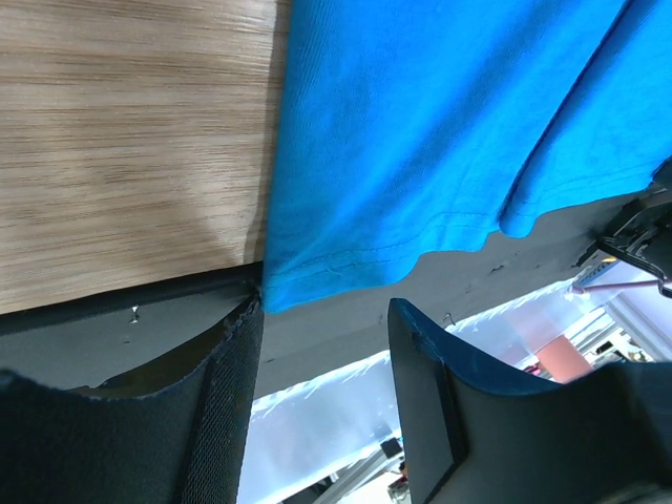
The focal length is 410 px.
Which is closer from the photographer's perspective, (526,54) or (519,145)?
(526,54)

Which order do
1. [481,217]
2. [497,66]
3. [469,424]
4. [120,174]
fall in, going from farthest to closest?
[481,217]
[497,66]
[120,174]
[469,424]

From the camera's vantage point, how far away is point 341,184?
112 millimetres

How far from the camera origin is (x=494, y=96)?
114mm

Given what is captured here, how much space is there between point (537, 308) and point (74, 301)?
399 millimetres

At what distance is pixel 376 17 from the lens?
83 millimetres

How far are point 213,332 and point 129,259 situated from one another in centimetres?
2.9

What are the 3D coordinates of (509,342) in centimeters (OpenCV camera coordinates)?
(20.1, 10.3, 47.7)

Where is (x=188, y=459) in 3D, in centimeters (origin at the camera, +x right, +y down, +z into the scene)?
(-2.5, 3.5, 6.9)

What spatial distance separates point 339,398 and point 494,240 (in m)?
0.160

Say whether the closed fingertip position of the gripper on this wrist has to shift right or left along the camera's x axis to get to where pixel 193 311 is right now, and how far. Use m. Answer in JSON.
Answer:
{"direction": "left", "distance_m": 0.044}

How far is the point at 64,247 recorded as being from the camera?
0.094 meters

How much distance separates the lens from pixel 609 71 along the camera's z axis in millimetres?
132

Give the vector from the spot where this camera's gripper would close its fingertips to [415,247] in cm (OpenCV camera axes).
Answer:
(3.2, -2.1, 0.2)

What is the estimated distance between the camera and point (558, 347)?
725 mm

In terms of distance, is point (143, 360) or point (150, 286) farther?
point (143, 360)

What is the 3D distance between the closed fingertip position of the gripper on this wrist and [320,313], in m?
0.029

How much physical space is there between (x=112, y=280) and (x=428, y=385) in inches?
3.34

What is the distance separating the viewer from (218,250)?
0.121m

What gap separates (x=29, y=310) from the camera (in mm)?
104

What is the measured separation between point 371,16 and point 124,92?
50 mm

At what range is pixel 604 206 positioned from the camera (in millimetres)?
268

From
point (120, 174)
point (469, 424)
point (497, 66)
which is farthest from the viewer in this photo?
point (497, 66)

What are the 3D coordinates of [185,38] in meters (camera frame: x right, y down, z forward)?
(-0.027, -0.038, 0.073)

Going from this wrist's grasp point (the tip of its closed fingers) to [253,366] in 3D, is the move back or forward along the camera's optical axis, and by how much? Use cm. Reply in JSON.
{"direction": "back", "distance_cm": 2.1}
